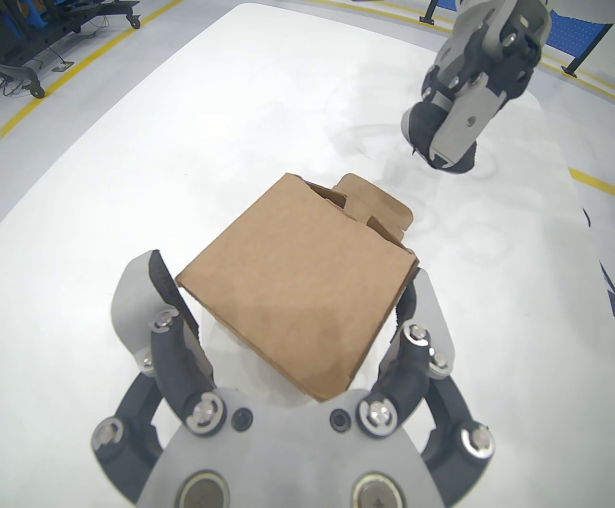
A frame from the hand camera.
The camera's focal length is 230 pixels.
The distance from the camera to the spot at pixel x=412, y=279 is 4.2 inches.
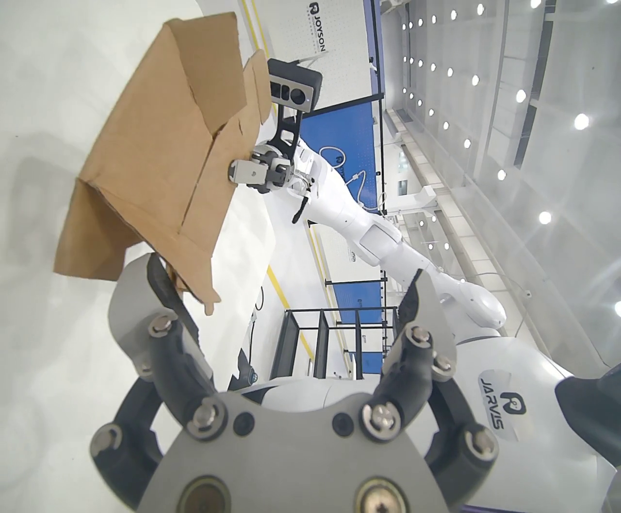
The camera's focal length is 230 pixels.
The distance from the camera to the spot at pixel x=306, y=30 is 85.1 inches.
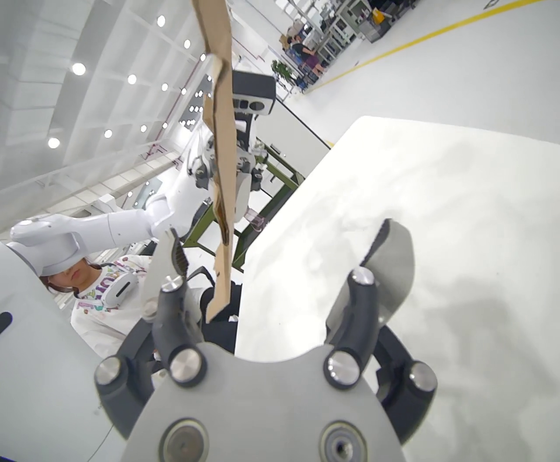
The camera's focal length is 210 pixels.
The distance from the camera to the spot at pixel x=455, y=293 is 7.2 inches.
